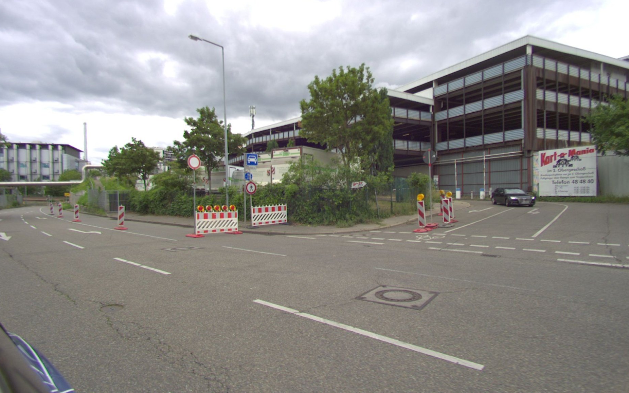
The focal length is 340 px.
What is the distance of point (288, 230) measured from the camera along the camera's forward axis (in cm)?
1505

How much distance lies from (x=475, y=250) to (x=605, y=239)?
4.78 meters

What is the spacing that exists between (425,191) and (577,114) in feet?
99.6

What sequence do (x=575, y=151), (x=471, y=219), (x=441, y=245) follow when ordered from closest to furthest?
(x=441, y=245) < (x=471, y=219) < (x=575, y=151)

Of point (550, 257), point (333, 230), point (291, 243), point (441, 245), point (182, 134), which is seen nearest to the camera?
point (550, 257)

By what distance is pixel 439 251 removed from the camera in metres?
9.26

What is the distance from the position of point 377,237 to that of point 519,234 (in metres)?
4.96

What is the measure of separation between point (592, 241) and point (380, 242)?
6.14 metres

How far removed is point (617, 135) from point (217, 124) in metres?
28.7

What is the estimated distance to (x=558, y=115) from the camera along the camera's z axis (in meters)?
44.7

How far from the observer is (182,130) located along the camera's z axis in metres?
25.6

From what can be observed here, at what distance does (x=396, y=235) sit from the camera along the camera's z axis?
12.7m

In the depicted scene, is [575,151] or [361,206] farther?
[575,151]

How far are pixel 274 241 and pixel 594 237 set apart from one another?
34.1 ft

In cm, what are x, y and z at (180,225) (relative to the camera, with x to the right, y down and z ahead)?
(-802, 168, 2004)

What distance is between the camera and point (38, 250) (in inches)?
373

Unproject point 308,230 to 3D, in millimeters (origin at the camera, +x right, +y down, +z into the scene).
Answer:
(-292, 1475, 14989)

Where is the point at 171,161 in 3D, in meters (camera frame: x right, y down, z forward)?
(-12.87, -3.08, 30.21)

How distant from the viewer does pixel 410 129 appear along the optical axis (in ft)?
165

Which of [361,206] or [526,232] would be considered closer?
[526,232]

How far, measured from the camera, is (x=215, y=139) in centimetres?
2356

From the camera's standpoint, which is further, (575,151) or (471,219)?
(575,151)

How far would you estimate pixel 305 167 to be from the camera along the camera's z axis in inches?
742
